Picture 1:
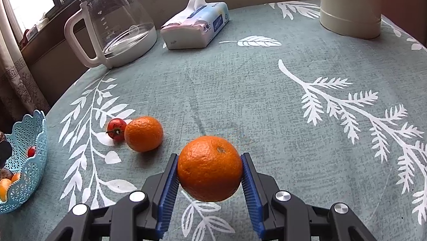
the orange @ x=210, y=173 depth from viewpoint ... 95 millimetres
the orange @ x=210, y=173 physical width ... 36 millimetres
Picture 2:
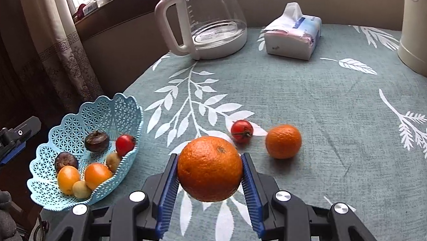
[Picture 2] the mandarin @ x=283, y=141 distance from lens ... 183 millimetres
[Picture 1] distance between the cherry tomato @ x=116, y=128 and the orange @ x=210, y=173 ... 160 millimetres
